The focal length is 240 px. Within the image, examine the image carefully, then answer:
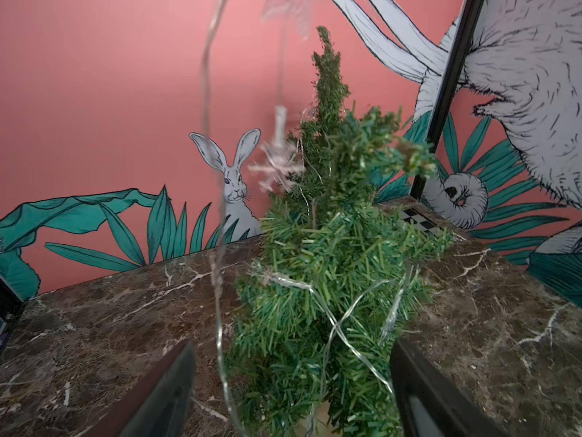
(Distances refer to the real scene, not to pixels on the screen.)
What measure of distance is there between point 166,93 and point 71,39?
151 millimetres

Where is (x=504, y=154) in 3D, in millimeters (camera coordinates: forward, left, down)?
(649, -571, -161)

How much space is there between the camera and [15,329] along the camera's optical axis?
0.49 metres

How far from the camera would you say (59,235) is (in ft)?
1.75

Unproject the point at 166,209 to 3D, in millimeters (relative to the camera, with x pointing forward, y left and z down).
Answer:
(603, 307, -21)

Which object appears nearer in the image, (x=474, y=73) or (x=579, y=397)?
(x=579, y=397)

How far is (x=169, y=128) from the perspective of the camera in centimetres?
52.2

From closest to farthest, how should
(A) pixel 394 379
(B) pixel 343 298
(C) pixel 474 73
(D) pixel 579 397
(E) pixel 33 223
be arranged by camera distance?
(A) pixel 394 379 < (B) pixel 343 298 < (D) pixel 579 397 < (E) pixel 33 223 < (C) pixel 474 73

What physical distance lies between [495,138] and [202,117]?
2.507 ft

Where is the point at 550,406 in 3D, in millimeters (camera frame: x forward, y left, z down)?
(390, -407, 274)

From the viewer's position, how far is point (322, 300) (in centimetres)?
17.8

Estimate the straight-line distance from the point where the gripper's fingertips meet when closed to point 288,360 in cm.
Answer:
12.7

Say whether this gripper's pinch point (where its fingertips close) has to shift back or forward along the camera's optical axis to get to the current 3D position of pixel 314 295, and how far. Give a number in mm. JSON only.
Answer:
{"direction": "forward", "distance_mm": 80}

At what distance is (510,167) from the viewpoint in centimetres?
64.5

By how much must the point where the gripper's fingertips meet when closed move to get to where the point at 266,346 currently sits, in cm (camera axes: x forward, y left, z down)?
(10.0, 2.0, 4.7)

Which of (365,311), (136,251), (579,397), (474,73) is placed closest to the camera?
(365,311)

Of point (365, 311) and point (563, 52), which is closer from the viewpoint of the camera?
point (365, 311)

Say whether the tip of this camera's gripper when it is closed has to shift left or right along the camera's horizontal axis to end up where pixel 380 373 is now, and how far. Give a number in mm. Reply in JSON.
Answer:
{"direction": "right", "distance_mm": 61}

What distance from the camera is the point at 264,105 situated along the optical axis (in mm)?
580

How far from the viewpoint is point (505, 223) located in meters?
0.69

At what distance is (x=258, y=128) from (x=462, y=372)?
617 millimetres

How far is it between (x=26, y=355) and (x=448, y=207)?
1127 millimetres

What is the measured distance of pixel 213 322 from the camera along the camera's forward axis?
1.656ft

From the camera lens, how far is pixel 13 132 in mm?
426

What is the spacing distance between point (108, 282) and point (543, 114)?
107.9 cm

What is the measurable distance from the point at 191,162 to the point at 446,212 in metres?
0.83
